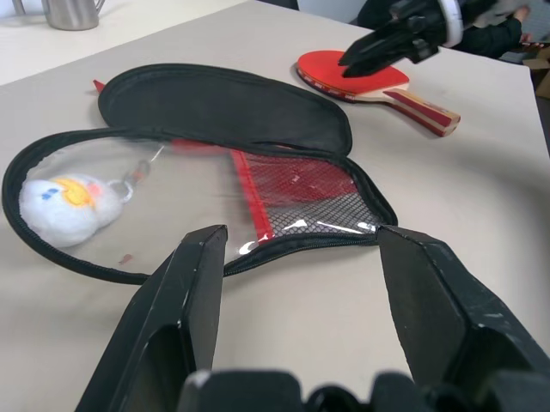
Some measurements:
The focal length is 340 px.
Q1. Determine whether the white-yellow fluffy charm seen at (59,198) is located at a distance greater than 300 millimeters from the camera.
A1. No.

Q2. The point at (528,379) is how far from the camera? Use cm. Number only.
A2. 5.5

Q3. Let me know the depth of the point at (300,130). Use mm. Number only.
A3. 372

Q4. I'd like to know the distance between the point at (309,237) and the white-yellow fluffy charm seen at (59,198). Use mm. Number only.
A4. 164

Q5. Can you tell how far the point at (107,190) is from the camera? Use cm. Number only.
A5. 23.8

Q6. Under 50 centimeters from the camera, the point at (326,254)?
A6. Yes.

